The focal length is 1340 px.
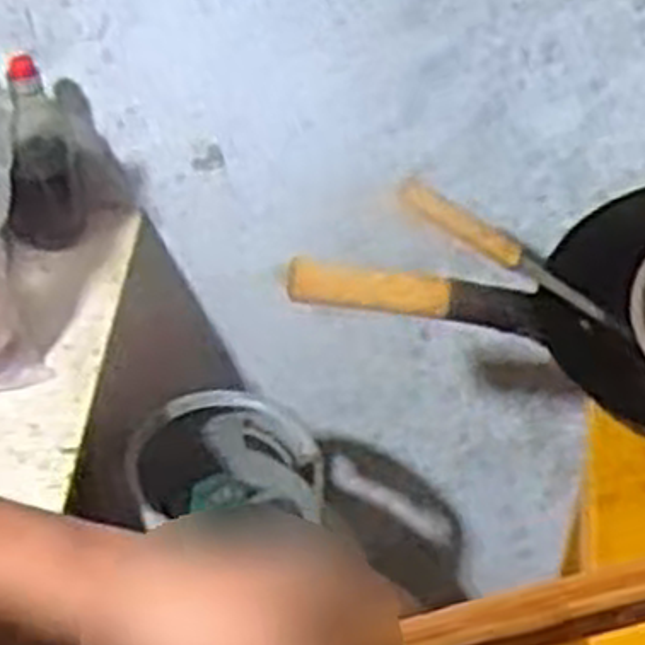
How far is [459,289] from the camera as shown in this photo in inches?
44.08

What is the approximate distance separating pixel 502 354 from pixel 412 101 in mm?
338

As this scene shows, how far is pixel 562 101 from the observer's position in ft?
3.967

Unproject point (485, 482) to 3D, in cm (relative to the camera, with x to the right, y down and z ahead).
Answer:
(19.7, 19.2, 160.2)

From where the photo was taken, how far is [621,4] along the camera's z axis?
1134mm

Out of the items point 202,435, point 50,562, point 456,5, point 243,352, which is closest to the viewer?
point 50,562

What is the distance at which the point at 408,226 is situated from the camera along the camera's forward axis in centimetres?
134.1

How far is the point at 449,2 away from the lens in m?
1.165

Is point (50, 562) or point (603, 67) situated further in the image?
point (603, 67)

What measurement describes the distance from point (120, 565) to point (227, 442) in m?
0.864

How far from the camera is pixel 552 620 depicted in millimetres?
529

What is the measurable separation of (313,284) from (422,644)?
1.887 ft

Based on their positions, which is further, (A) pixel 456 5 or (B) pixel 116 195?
(B) pixel 116 195

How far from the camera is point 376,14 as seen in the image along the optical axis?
1184 millimetres

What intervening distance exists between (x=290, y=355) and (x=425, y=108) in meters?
0.367

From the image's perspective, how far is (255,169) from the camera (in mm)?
1316

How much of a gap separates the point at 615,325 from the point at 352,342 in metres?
0.398

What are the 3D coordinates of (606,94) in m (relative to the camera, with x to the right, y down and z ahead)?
(0.252, -0.201, 1.198)

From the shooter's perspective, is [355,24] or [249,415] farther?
[249,415]

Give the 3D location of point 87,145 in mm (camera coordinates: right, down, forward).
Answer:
(-224, -168, 1325)

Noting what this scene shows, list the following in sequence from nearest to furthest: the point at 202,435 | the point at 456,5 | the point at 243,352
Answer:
1. the point at 456,5
2. the point at 202,435
3. the point at 243,352

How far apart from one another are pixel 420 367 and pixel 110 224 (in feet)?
1.261

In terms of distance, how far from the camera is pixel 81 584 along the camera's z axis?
49.7 cm
